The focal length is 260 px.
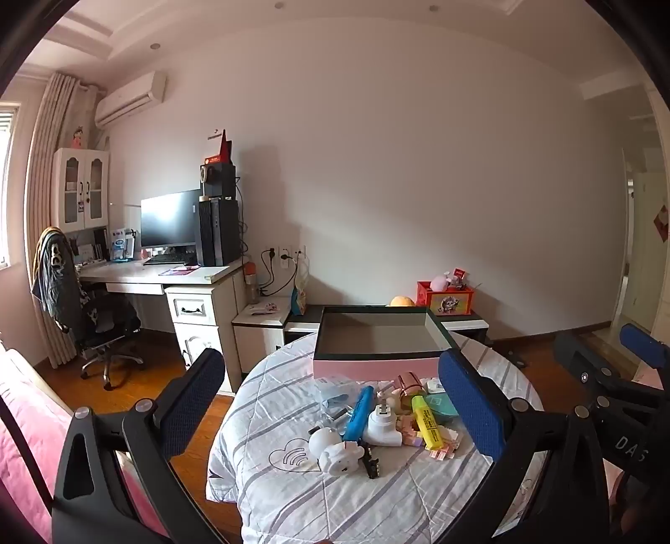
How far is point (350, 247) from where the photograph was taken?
5.278 feet

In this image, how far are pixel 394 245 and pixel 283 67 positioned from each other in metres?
1.481

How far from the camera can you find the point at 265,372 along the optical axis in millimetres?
471

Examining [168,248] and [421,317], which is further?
[168,248]

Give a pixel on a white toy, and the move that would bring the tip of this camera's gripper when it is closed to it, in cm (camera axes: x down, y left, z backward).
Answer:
[339,454], offset (17.0, -1.2, -11.3)

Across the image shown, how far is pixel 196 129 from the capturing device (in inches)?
57.92

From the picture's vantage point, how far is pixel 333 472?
23.8 centimetres

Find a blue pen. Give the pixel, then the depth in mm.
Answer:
(358, 412), 324 mm

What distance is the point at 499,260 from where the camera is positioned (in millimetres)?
1569

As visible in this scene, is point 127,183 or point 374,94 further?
point 127,183

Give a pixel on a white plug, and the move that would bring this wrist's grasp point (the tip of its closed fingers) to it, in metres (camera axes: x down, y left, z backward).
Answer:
(383, 422), offset (0.157, -0.071, -0.162)

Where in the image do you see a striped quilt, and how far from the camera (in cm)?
(335, 494), 21.9 cm

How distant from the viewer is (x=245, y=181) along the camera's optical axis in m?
1.544

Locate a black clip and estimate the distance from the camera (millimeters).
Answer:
(371, 463), 259 millimeters

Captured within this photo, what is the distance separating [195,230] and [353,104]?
4.087ft

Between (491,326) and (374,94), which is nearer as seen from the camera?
(374,94)

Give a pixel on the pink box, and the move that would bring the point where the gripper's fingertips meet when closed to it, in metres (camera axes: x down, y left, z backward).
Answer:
(377, 366), offset (0.129, -0.087, -0.311)

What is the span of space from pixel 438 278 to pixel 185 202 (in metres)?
1.670

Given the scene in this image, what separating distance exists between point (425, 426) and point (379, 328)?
372 millimetres

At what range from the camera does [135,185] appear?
5.185 feet

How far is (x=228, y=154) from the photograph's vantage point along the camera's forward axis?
4.410ft

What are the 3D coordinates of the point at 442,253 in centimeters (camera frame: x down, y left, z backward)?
(-14.5, -74.3, -158.6)

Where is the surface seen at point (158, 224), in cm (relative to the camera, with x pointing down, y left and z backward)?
(-35.5, 117.2, -146.9)
